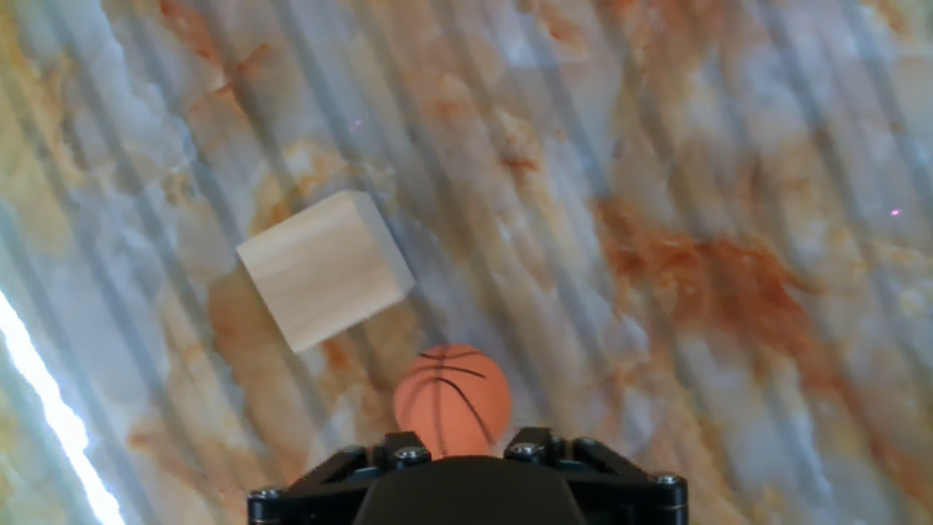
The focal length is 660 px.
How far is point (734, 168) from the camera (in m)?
0.37
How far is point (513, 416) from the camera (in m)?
0.38
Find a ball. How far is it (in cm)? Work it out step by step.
Pixel: (452, 393)
Edges: (396, 406), (509, 395)
Size in pixels = √((509 − 396)² + (406 − 395)²) = 114 px
Actual size ≈ 5.8 cm
Distance = focal length × actual size / size in pixels = 660 × 5.8 / 114 = 33.6 cm
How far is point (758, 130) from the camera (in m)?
0.36
